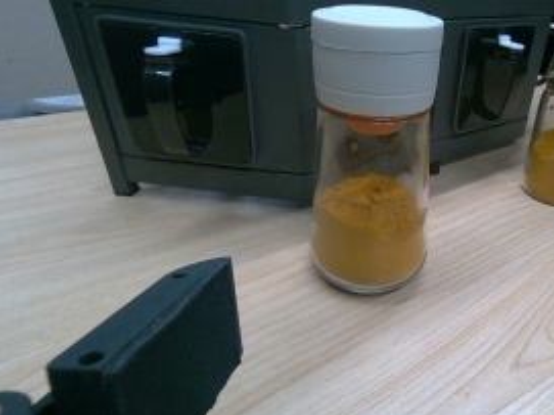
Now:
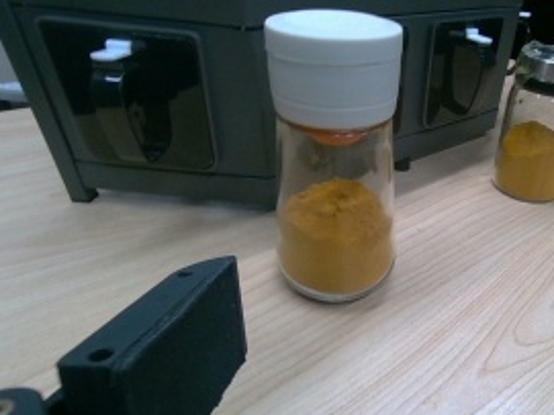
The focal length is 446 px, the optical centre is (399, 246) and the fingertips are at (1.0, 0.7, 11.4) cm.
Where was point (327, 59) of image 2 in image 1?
[370, 47]
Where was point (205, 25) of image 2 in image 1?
[250, 23]
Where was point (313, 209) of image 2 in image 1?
[349, 201]
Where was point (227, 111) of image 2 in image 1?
[269, 109]
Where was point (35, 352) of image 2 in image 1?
[78, 330]
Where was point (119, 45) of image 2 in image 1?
[170, 42]
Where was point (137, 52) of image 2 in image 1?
[187, 48]
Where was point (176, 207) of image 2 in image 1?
[213, 202]
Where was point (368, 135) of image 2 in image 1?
[407, 126]
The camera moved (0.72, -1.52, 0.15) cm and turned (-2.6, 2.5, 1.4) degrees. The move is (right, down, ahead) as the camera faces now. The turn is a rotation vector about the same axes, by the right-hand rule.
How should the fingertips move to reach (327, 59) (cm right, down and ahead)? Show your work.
Match in image 1: (370, 47)
Lens distortion: small
With the camera's turn undone = (370, 47) rotated by (2.6, -2.5, -1.4) degrees = (344, 22)
Disparity in y = 22 - 59 = -37 px
Pixels from centre = 22 - 246 = -224 px
Depth = (focal length * move down - pixels from centre * move ahead) / disparity = (446 * (-1.52) - (-224) * 0.15) / (-37) = (-677.92 - (-33.6)) / (-37) = -644.32 / (-37) = 17.4 cm
Right of the camera = (x - centre x) * depth / focal length = (327 - 399) * 17.4 / 446 = -2.8 cm
Down from the camera = (y - centre y) * depth / focal length = (59 - 246) * 17.4 / 446 = -7.3 cm
Offset = (right, down, depth) - fingertips = (-2.8, -7.3, 17.4) - (1.0, 0.7, 11.4) = (-3.8, -8.0, 6.0) cm
Would closing now pinch that exact spot? no
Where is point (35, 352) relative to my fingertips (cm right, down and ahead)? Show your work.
Match in image 1: (78, 330)
Lens distortion: small
With the camera's turn undone = (78, 330) rotated by (2.6, -2.5, -1.4) degrees = (52, 320)
Disparity in y = 320 - 352 = -32 px
Pixels from centre = 320 - 246 = 74 px
Depth = (focal length * move down - pixels from centre * move ahead) / disparity = (446 * (-1.52) - 74 * 0.15) / (-32) = (-677.92 - 11.1) / (-32) = -689.02 / (-32) = 21.5 cm
Right of the camera: about -17.8 cm
Down from the camera: about 5.2 cm
Offset = (right, down, depth) - fingertips = (-17.8, 5.2, 21.5) - (1.0, 0.7, 11.4) = (-18.8, 4.5, 10.1) cm
Would closing now pinch that exact spot? no
